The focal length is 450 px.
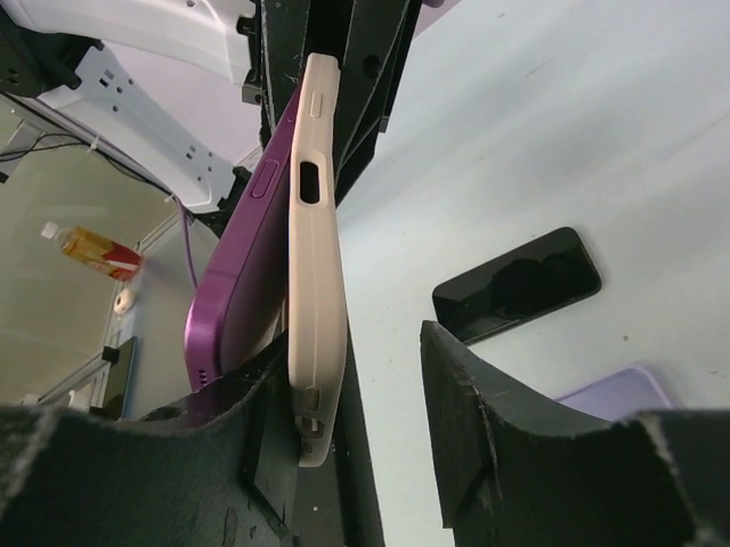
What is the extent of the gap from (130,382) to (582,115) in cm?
79.1

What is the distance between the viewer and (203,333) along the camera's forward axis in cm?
10.1

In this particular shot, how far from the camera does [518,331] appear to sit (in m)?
0.389

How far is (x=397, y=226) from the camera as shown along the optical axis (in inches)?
21.27

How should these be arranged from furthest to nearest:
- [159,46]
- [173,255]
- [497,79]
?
[173,255], [497,79], [159,46]

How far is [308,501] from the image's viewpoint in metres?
0.440

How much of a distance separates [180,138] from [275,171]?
1.310 ft

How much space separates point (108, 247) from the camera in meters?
0.925

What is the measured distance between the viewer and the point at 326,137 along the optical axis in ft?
0.426

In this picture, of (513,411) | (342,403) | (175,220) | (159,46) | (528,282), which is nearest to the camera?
(513,411)

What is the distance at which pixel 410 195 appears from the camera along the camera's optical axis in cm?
55.1

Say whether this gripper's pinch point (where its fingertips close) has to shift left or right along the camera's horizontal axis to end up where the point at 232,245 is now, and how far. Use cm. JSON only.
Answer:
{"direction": "left", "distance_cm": 3.4}

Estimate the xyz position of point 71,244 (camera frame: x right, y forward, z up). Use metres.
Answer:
(-0.599, 0.886, 0.064)

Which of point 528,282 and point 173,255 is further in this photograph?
point 173,255

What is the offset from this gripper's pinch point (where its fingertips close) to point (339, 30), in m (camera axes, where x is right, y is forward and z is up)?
(-0.011, 0.032, 0.118)

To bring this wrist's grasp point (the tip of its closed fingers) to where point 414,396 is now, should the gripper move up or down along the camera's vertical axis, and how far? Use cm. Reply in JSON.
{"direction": "down", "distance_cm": 9.7}

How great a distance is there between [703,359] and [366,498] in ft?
0.965

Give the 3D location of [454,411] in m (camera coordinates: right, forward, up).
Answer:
(0.017, 0.090, -0.027)

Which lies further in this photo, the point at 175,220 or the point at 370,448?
the point at 175,220

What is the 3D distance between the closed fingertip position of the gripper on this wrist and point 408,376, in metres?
0.301

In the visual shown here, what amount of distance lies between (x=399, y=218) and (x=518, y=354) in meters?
0.232

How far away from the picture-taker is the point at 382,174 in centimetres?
60.2

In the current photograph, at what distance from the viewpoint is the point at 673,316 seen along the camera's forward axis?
1.055 feet

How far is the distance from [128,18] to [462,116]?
0.378 m

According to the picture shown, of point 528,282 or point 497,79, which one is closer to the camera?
point 528,282

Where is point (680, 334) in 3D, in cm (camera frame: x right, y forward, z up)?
(22.1, 31.4, -4.1)

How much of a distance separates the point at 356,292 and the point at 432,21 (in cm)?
46.9
